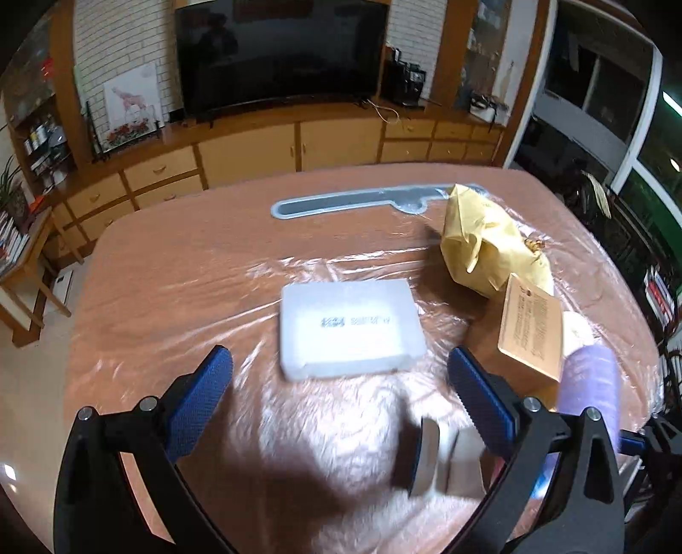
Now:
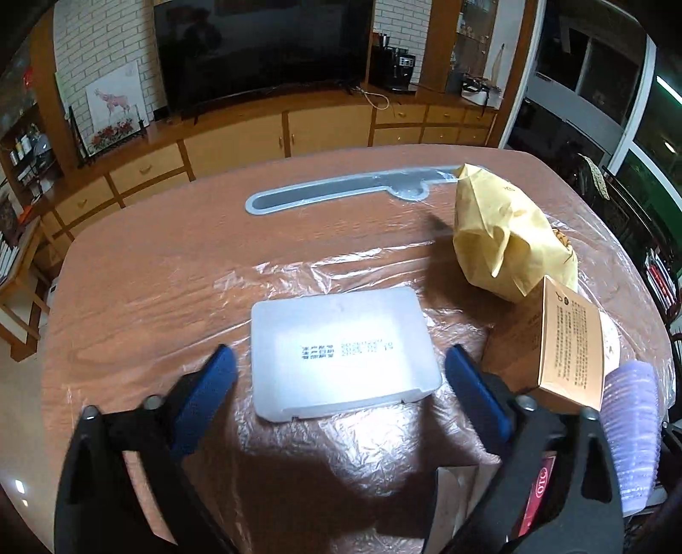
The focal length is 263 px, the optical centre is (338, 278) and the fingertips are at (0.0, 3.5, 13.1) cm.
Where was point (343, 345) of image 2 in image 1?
[352, 318]
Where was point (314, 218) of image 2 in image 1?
[330, 224]
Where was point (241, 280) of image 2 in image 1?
[269, 270]
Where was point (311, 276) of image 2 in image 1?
[327, 270]
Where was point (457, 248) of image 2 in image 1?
[444, 252]
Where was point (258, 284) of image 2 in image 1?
[283, 274]
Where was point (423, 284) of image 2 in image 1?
[417, 282]
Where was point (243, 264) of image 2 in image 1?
[271, 257]
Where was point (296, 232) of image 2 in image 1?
[315, 235]
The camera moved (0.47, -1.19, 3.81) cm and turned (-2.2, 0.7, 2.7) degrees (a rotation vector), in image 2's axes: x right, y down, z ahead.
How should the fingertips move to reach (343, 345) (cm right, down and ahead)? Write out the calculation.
Match in image 1: (352, 318)
Lens distortion: small
Corrected for the turn = (352, 318) rotated by (2.2, -0.7, -2.7) degrees = (350, 307)
Disparity in y = 307 - 345 = -38 px
Pixels from centre = 307 - 278 = 29 px
Depth = (focal length * move down - pixels from centre * move ahead) / disparity = (263 * (-1.19) - 29 * 3.81) / (-38) = (-312.97 - 110.49) / (-38) = -423.46 / (-38) = 11.1 cm
Right of the camera = (x - centre x) * depth / focal length = (343 - 338) * 11.1 / 263 = 0.2 cm
Down from the camera = (y - centre y) * depth / focal length = (345 - 278) * 11.1 / 263 = 2.8 cm
From the fingertips = (right, down, depth) - fingertips = (0.2, 2.8, 11.1) - (0.0, 3.5, 13.1) = (0.2, -0.7, -2.0) cm
Would the fingertips close on that exact spot? maybe
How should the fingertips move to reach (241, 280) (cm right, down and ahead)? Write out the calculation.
Match in image 1: (269, 270)
Lens distortion: too large to triangulate
Estimated depth ~ 15.3 cm
Right of the camera ~ -6.0 cm
Down from the camera ~ 0.1 cm
From the fingertips = (right, down, depth) - fingertips = (-6.0, 0.1, 15.3) - (0.0, 3.5, 13.1) = (-6.0, -3.4, 2.2) cm
Would the fingertips close on that exact spot? no
